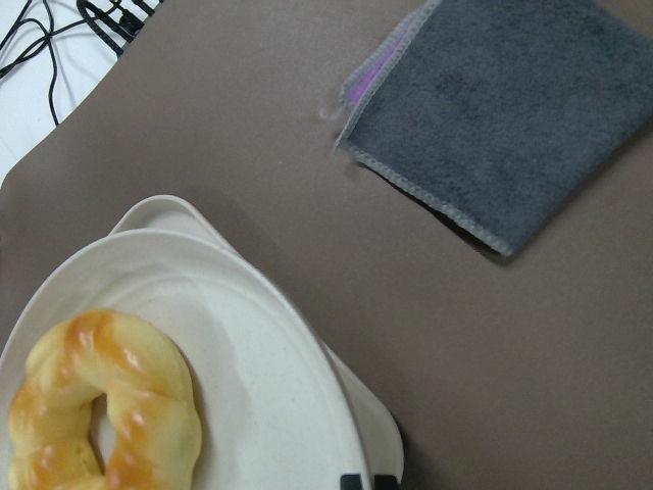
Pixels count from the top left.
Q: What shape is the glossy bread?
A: a ring
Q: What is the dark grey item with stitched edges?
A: a folded cloth
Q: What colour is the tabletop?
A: brown
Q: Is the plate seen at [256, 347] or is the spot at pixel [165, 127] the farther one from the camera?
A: Probably the spot at pixel [165, 127].
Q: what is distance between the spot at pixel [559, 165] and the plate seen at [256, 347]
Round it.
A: Estimated: 0.17 m.
